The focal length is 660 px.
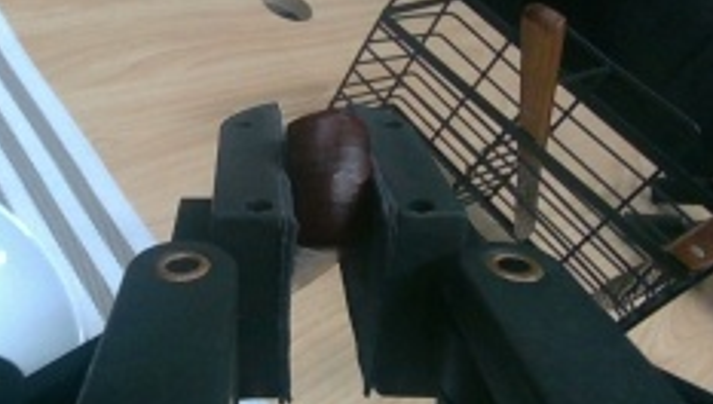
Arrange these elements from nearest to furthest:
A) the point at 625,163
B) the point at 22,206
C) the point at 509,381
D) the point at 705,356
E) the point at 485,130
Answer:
the point at 509,381 → the point at 22,206 → the point at 705,356 → the point at 485,130 → the point at 625,163

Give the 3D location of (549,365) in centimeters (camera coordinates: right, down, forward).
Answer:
(1.6, 1.4, 6.1)

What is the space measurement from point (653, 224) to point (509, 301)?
1.639ft

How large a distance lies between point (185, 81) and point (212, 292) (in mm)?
405

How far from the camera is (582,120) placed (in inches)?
26.67

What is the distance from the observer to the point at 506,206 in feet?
1.486

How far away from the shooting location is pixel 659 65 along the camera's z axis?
54.04 inches

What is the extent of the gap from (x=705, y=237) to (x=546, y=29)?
4.33 inches

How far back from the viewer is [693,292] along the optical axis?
547mm

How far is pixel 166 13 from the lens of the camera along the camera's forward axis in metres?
0.486

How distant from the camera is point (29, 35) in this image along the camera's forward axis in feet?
1.319

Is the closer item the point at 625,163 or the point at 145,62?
the point at 145,62

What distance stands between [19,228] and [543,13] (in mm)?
247

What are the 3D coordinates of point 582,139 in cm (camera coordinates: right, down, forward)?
(20.5, -6.0, 65.2)

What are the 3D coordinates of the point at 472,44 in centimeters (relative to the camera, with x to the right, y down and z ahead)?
(11.4, -16.0, 68.3)

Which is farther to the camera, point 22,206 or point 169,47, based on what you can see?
point 169,47

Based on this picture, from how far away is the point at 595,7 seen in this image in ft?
4.652

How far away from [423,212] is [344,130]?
0.069 feet

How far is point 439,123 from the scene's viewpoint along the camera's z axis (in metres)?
0.549

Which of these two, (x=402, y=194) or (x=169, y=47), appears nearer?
(x=402, y=194)

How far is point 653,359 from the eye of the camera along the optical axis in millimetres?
473

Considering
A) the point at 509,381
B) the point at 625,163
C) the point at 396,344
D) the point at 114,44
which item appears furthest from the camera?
the point at 625,163
